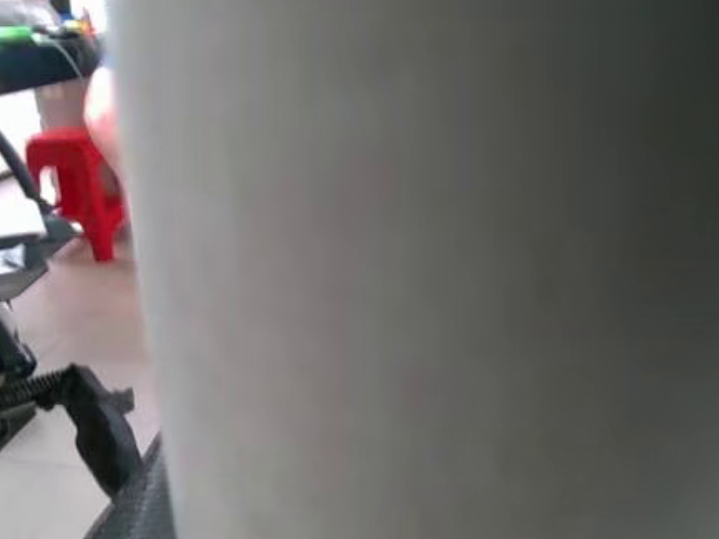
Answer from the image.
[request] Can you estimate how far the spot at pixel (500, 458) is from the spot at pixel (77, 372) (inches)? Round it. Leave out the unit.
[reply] 10
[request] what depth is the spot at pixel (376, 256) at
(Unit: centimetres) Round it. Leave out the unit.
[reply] 5
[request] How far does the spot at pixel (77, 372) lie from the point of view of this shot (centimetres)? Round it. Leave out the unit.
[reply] 26
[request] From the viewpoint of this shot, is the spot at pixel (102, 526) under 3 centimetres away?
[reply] no
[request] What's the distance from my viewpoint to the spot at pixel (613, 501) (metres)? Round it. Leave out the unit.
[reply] 0.05
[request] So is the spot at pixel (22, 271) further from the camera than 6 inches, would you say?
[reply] yes
